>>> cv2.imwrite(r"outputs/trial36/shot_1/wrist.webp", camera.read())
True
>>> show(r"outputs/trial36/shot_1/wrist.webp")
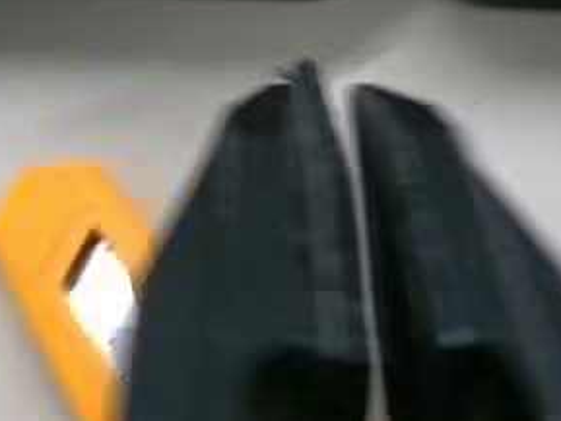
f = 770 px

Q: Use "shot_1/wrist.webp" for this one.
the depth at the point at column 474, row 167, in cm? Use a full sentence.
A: The camera is 7.3 cm from the point at column 474, row 167.
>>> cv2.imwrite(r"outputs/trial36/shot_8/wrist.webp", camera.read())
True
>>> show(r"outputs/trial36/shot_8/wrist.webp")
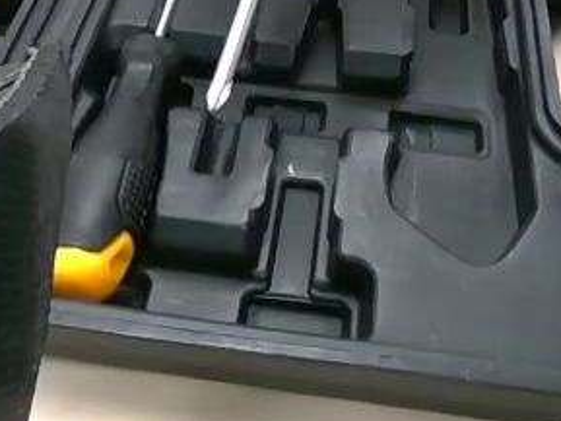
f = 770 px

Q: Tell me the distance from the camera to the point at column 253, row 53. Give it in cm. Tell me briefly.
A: Close to 24.0 cm.
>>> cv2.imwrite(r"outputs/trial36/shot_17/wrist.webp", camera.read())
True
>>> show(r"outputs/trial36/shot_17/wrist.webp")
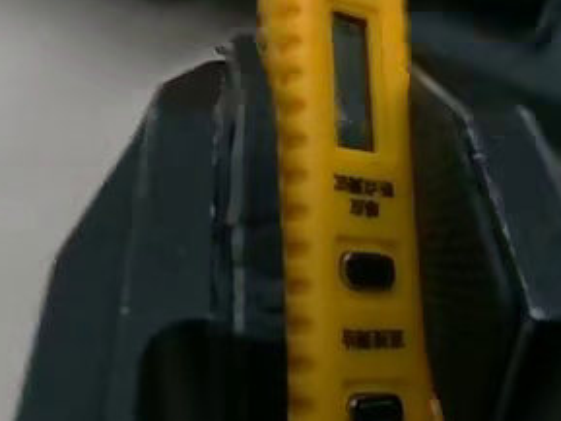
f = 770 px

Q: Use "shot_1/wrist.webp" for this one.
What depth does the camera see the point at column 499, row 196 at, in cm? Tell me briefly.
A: It's about 7.1 cm away.
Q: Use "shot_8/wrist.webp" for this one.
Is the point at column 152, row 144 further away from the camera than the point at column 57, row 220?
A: yep
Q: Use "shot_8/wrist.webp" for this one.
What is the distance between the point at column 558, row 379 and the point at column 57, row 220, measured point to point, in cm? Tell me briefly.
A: It comes to 12.3 cm.
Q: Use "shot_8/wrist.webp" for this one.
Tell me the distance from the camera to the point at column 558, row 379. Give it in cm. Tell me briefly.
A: Estimated at 17.1 cm.
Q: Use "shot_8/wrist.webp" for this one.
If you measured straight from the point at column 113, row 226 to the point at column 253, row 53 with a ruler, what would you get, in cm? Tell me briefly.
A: Close to 7.8 cm.
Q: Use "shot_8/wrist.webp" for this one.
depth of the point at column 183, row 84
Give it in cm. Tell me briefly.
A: I'd estimate 23.6 cm.
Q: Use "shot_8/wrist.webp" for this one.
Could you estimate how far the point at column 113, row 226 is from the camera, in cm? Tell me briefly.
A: Around 19.4 cm.
